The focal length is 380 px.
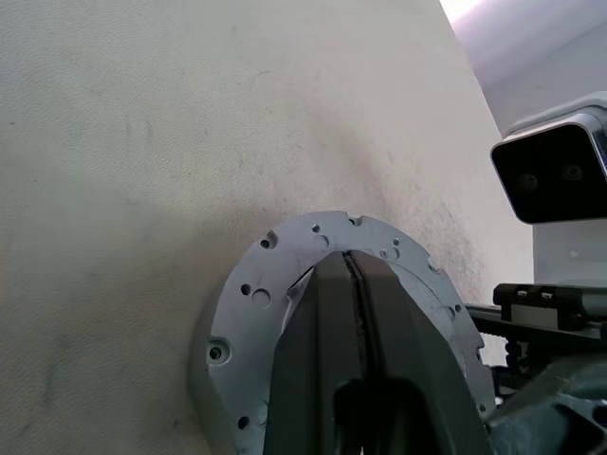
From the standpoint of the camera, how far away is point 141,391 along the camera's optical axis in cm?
9.8

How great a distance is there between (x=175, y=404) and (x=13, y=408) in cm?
3.7

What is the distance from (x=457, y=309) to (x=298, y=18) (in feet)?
0.624

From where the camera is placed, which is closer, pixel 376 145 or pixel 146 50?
pixel 146 50

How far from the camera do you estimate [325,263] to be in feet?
0.291

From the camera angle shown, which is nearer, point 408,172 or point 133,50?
point 133,50

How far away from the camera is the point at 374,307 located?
0.225ft

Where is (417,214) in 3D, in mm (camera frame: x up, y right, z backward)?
(10, 73, -242)

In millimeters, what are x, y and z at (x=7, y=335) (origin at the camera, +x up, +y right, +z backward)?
(-24, -69, -83)

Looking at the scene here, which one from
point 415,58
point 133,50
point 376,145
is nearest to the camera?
point 133,50

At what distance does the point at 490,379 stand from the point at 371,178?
0.123m

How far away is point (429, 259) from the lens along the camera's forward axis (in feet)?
0.459

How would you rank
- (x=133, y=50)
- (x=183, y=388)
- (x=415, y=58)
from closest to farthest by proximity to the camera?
(x=183, y=388) < (x=133, y=50) < (x=415, y=58)

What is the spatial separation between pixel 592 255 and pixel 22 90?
195 millimetres

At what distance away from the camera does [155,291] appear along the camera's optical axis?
0.109 m

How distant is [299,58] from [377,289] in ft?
0.570

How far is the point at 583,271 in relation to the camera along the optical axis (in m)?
0.137

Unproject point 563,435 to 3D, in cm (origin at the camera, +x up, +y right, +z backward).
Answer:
(-5.4, 6.8, -9.7)

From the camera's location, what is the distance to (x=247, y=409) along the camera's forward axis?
87mm

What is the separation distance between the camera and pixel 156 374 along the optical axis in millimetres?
102

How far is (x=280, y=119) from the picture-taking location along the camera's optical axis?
6.94 inches

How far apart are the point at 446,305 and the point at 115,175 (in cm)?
11.9

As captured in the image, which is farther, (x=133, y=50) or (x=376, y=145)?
(x=376, y=145)
